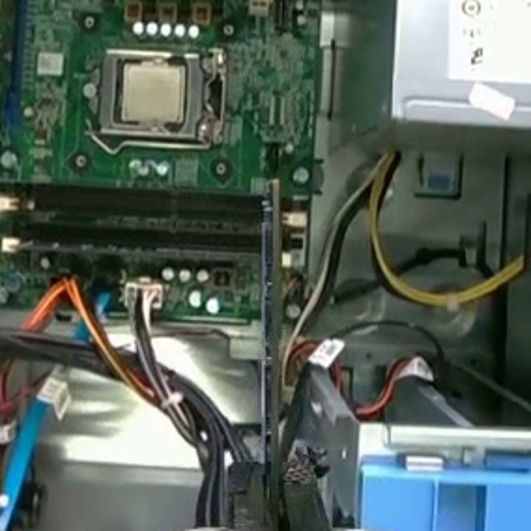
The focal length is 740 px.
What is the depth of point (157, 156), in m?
0.399
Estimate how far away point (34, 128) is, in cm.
39.8
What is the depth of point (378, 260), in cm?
35.9
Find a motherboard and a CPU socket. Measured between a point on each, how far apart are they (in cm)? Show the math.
Motherboard: pixel (92, 81), depth ≈ 39.7 cm
CPU socket: pixel (159, 98), depth ≈ 39.4 cm
Gap in the image plane ≈ 3.8 cm
Depth gap = 39.7 - 39.4 = 0.3 cm
Total distance = sqrt(gap in the image plane^2 + depth gap^2) = sqrt(3.8^2 + 0.3^2) = 3.8 cm
